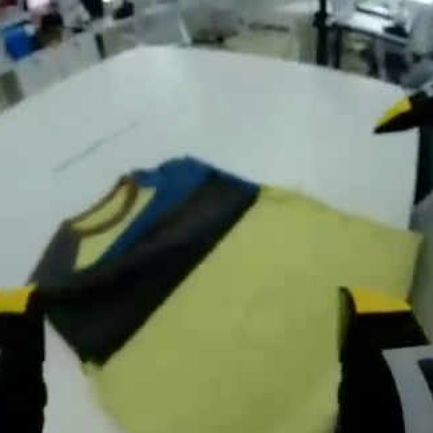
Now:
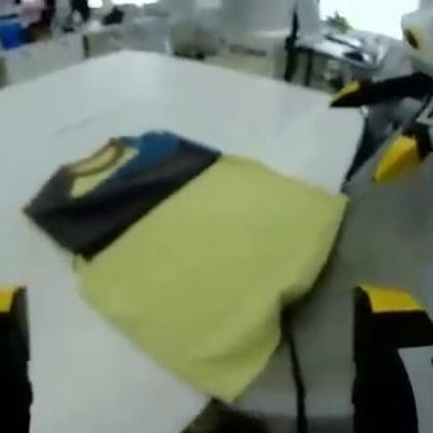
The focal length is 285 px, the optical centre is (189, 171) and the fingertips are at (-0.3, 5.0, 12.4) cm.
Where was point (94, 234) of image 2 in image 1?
[105, 329]
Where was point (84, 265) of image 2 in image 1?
[97, 371]
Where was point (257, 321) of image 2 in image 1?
[314, 427]
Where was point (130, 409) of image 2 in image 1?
out of view
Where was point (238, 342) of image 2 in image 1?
out of view
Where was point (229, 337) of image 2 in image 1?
out of view
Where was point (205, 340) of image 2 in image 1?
out of view
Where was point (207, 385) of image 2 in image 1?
out of view
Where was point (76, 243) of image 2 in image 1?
[86, 343]
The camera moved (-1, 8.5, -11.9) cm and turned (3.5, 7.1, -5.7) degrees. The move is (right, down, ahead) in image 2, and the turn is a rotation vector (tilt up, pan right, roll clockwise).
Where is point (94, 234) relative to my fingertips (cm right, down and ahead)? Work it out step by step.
Same point in image 1: (105, 329)
Lens distortion: too large to triangulate
Depth by eye: about 35.0 cm
Right of the camera: about -12.4 cm
Down from the camera: about 8.2 cm
From the fingertips = (right, down, depth) - fingertips = (-12.4, 8.2, 35.0) - (-0.3, 5.0, 12.4) = (-12.1, 3.2, 22.6) cm
Between the fingers? no
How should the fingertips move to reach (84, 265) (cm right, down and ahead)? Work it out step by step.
Same point in image 1: (97, 371)
Lens distortion: too large to triangulate
Depth by eye: about 31.3 cm
Right of the camera: about -12.5 cm
Down from the camera: about 11.2 cm
From the fingertips = (right, down, depth) - fingertips = (-12.5, 11.2, 31.3) - (-0.3, 5.0, 12.4) = (-12.2, 6.2, 18.9) cm
Between the fingers? no
